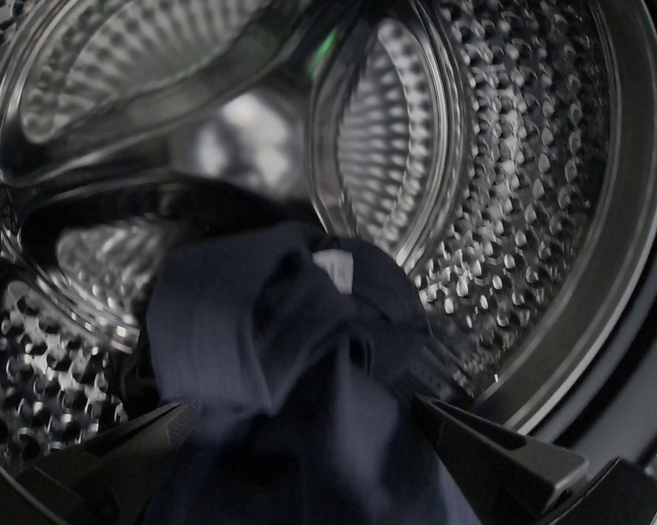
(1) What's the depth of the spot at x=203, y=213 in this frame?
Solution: 16.0 cm
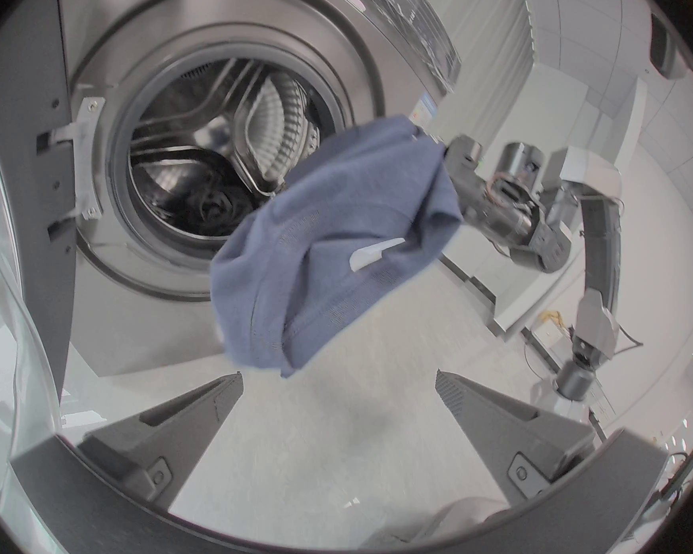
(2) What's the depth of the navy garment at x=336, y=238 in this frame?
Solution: 14.8 cm
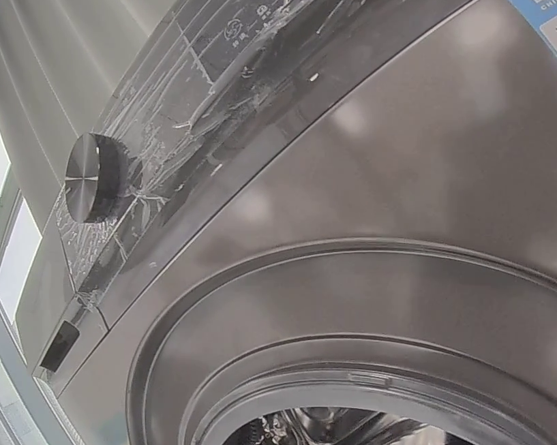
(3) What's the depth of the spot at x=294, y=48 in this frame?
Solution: 15.3 cm
